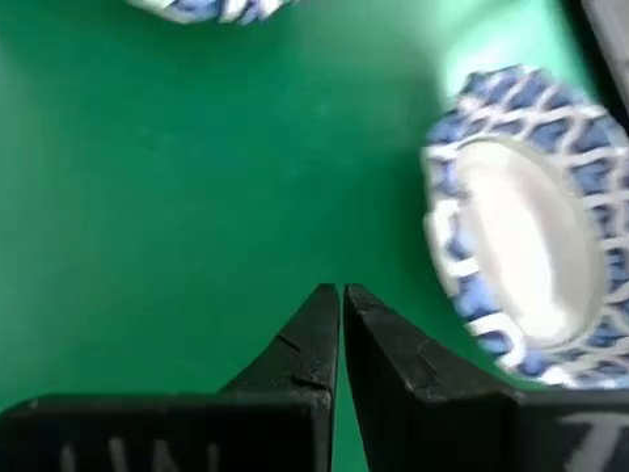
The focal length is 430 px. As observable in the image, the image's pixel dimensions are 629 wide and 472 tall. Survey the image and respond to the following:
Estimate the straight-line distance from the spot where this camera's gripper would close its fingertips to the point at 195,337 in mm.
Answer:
81

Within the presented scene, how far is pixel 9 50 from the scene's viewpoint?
0.539ft

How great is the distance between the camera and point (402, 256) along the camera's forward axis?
0.22 m

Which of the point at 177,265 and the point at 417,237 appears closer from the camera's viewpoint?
the point at 177,265

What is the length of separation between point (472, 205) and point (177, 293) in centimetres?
17.1

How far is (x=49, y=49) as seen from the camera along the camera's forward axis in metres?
0.17

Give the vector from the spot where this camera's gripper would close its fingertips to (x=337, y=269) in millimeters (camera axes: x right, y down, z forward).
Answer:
(2, -3, 91)

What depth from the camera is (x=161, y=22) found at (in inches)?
7.76

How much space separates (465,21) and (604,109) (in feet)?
0.47

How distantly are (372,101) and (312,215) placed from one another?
0.272 ft

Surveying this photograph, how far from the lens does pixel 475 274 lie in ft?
0.59

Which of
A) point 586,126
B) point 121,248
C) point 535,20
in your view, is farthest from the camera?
point 535,20

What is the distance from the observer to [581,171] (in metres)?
0.27

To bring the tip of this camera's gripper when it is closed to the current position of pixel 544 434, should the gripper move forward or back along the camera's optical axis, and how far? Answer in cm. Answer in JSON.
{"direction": "back", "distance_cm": 7.3}

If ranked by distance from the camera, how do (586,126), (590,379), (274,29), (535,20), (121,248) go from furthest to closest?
(535,20)
(586,126)
(274,29)
(590,379)
(121,248)

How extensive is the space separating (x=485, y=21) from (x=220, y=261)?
270 millimetres

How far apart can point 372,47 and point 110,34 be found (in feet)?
0.47

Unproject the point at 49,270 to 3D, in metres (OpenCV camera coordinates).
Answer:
(-0.095, 0.012, 0.150)

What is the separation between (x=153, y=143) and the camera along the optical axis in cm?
17.9

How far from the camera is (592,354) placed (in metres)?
0.22

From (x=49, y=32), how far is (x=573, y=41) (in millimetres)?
383

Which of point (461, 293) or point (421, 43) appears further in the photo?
point (421, 43)

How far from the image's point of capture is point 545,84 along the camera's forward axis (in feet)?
0.80

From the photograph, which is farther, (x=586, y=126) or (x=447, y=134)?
(x=586, y=126)

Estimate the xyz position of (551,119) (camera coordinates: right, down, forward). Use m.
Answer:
(0.144, -0.070, 0.259)

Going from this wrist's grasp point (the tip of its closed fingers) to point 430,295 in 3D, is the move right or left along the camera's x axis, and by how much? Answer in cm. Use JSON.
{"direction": "right", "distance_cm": 5.0}

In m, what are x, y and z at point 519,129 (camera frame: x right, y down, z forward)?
(0.127, -0.066, 0.265)
